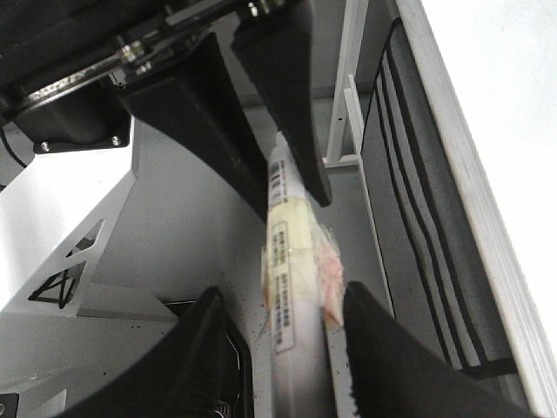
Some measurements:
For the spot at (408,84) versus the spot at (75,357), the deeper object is the spot at (75,357).
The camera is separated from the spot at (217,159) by 138 mm.
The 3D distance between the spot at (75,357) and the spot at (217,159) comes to 514 mm.
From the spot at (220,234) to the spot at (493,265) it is 980 mm.
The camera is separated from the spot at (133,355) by 660 mm.
